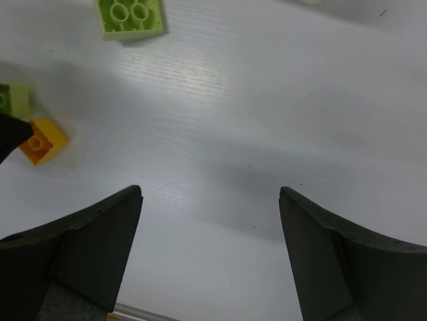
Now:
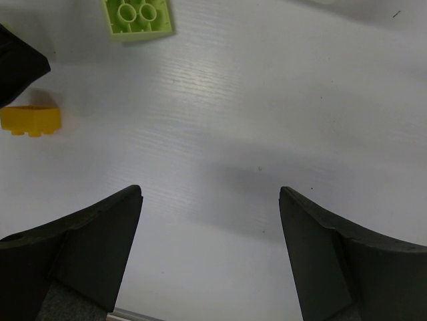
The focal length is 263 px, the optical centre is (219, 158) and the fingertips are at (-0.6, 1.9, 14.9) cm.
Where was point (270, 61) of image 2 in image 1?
[261, 59]
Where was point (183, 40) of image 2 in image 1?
[174, 39]
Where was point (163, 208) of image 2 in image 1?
[166, 206]
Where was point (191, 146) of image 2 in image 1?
[190, 144]
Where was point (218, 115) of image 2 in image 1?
[209, 112]
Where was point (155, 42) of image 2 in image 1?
[147, 41]
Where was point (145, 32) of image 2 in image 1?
[137, 31]
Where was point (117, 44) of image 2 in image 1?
[110, 43]
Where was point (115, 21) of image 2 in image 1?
[108, 20]
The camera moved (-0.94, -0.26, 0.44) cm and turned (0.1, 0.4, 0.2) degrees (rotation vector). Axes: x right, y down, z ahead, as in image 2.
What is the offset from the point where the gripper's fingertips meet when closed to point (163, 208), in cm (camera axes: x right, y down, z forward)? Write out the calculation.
Match in image 1: (166, 206)
Lens distortion: small
Without the rotation = (166, 206) rotated by (-0.1, -0.4, -0.2) degrees = (164, 207)
Parallax in x = 164 - 163 = 1 px, too small to triangulate
Depth by eye ≈ 25.5 cm
Right of the camera = (x - centre x) · depth / focal length = (163 - 219) · 25.5 / 263 = -5.4 cm
Down from the camera = (y - centre y) · depth / focal length = (208 - 158) · 25.5 / 263 = 4.8 cm
From the fingertips = (right, down, depth) - fingertips = (-5.4, 4.8, 25.5) - (-0.6, 1.9, 14.9) = (-4.8, 2.9, 10.6) cm
Would the fingertips close on that exact spot? no
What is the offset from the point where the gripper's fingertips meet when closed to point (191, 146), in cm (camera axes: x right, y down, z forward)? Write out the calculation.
Match in image 1: (190, 144)
Lens distortion: small
Without the rotation = (190, 144) rotated by (-0.1, -0.4, -0.2) degrees = (188, 145)
Parallax in x = 188 - 191 = -3 px, too small to triangulate
Depth by eye ≈ 23.8 cm
Right of the camera = (x - centre x) · depth / focal length = (191 - 219) · 23.8 / 263 = -2.5 cm
Down from the camera = (y - centre y) · depth / focal length = (146 - 158) · 23.8 / 263 = -1.1 cm
From the fingertips = (right, down, depth) - fingertips = (-2.5, -1.1, 23.8) - (-0.6, 1.9, 14.9) = (-1.9, -3.0, 8.9) cm
Would the fingertips close on that exact spot? no
